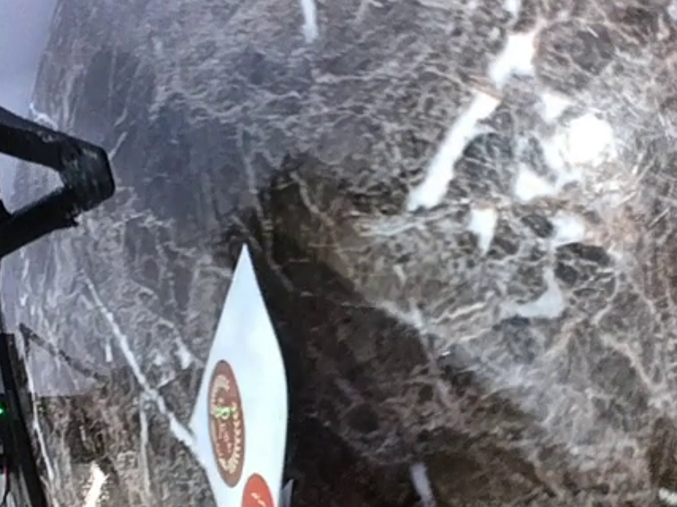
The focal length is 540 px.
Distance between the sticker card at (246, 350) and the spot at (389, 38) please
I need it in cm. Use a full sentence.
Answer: The real-world distance between the sticker card at (246, 350) and the spot at (389, 38) is approximately 7.9 centimeters.
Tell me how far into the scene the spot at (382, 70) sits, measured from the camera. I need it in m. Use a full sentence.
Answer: The estimated depth of the spot at (382, 70) from the camera is 0.109 meters.
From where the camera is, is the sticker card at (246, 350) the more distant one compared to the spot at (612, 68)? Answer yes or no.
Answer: Yes.
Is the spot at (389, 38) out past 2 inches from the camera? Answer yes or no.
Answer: Yes.
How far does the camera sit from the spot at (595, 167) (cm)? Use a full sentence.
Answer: The range from the camera to the spot at (595, 167) is 7.6 centimeters.
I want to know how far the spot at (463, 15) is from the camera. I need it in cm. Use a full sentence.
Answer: From where the picture was taken, the spot at (463, 15) is about 9.4 centimeters away.
